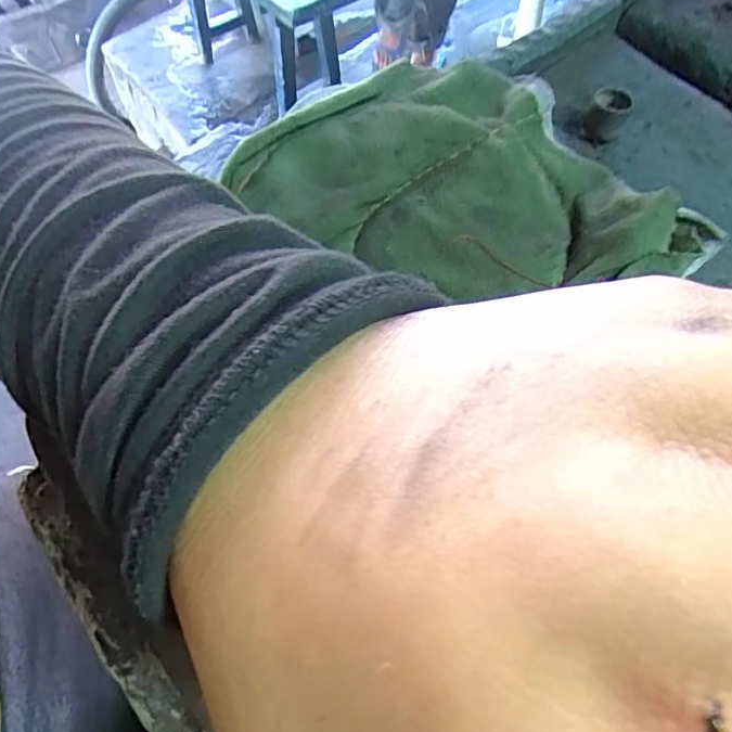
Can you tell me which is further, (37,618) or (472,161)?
(37,618)

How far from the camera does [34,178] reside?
0.129 meters

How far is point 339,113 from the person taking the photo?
0.211m

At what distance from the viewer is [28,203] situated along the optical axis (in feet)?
0.403

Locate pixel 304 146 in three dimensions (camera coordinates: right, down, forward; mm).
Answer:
(-21, -74, 202)

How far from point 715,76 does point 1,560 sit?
0.452m

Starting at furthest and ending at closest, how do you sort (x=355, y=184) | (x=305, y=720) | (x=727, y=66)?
(x=727, y=66) → (x=355, y=184) → (x=305, y=720)

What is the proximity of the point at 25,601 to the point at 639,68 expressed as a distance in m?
0.422

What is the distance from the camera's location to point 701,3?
9.98 inches

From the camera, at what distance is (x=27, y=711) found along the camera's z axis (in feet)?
1.031

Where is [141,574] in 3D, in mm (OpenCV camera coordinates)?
(-31, 29, 83)

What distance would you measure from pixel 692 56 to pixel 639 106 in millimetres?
38

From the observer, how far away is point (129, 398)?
87mm

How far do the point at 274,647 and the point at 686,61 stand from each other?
0.906 feet

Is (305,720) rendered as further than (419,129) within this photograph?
No

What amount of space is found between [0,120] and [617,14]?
0.795 ft

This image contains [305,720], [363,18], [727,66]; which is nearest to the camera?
[305,720]

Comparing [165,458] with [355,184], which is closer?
[165,458]

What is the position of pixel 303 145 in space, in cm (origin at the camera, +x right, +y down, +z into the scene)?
(-2.1, -7.4, 20.2)

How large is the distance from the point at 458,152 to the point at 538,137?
0.031m

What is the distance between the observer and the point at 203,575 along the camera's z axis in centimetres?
7.7

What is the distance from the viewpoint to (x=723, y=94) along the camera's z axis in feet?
0.802

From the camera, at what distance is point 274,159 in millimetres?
199
